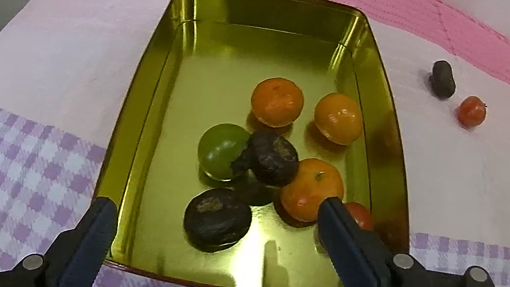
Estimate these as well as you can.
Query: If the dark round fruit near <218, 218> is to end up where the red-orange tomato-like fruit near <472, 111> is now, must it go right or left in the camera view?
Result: right
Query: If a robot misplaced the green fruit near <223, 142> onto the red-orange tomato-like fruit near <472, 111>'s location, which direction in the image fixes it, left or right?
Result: left
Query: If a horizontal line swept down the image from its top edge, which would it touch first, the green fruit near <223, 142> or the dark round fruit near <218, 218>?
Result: the green fruit
